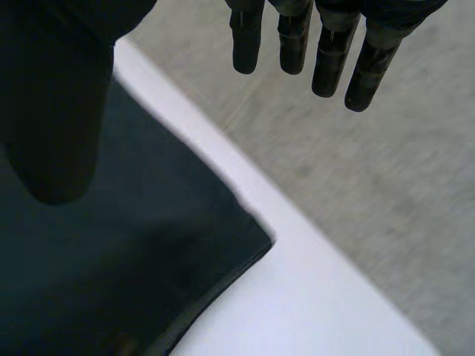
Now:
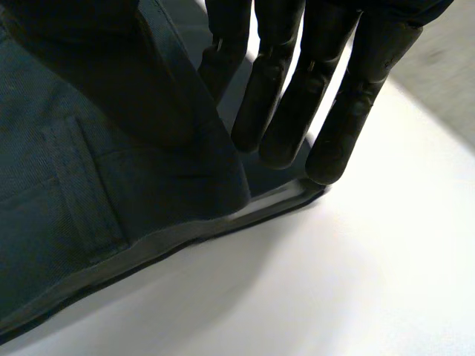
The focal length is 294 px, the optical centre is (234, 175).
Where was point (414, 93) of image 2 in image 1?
[293, 199]
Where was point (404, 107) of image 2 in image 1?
[285, 213]
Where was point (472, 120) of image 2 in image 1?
[337, 226]
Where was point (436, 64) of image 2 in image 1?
[307, 177]
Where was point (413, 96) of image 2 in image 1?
[292, 201]
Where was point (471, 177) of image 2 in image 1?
[340, 278]
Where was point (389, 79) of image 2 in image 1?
[272, 185]
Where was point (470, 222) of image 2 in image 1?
[341, 326]
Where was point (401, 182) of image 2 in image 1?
[284, 292]
